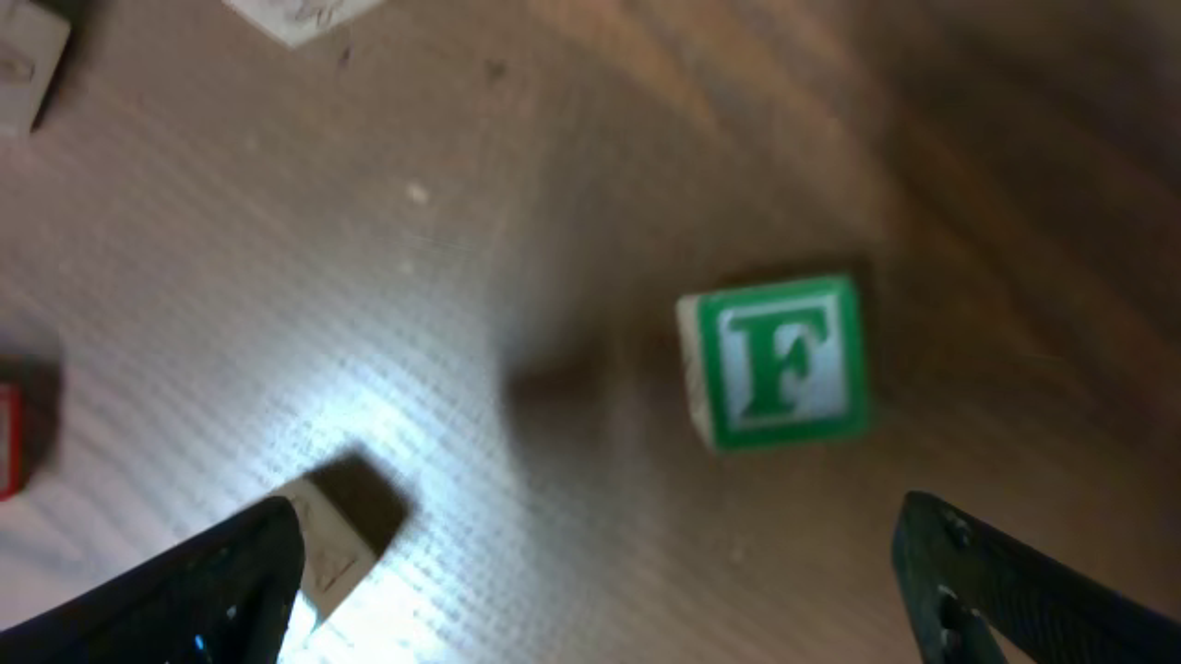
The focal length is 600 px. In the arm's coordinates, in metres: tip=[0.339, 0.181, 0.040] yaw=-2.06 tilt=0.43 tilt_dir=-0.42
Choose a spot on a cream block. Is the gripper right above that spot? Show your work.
Cream block: at (342, 526)
Going straight down, the gripper lands at: (592, 473)
Offset right in the image ≈ -0.063 m
Offset up in the image ≈ -0.014 m
Image right, in the arm's axes = (cos(yaw), sin(yaw)) = (cos(-2.06), sin(-2.06)) = (-0.470, -0.883)
Image up, in the arm's axes = (-sin(yaw), cos(yaw)) = (0.883, -0.470)
Move = offset right × image right + offset up × image up = -0.063 × (-0.470, -0.883) + (-0.014) × (0.883, -0.470) = (0.017, 0.062) m
Goal = tip + move = (0.339, 0.181) + (0.017, 0.062) = (0.356, 0.243) m
Length of the move = √(0.017² + 0.062²) = 0.064 m
Lined up (within 0.02 m)? 0.064 ≥ 0.02, so no
